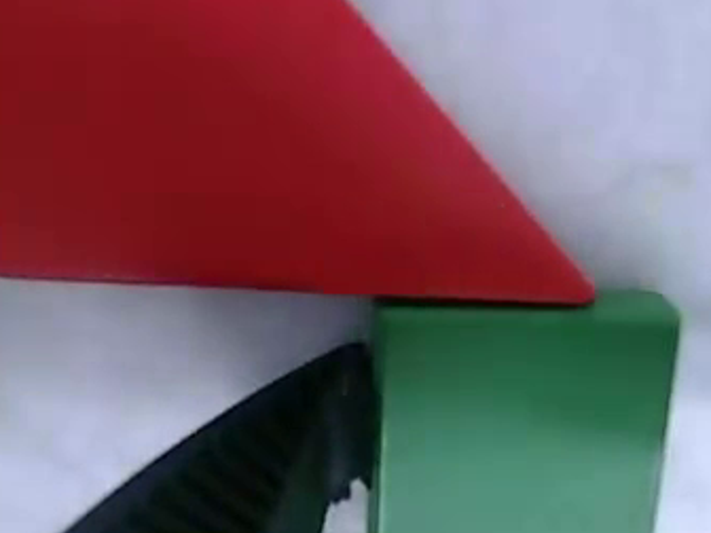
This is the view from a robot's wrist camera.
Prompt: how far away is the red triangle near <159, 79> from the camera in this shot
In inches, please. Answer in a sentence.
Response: From the viewpoint of this photo, the red triangle near <159, 79> is 4.2 in away.

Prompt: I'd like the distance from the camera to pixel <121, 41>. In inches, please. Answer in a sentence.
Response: Relative to the camera, pixel <121, 41> sits at a depth of 4.1 in.

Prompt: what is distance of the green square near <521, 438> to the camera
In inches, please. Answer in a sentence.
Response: The camera is separated from the green square near <521, 438> by 4.6 in.

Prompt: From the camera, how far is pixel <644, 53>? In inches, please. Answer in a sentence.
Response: Pixel <644, 53> lies at roughly 4.3 in from the camera.

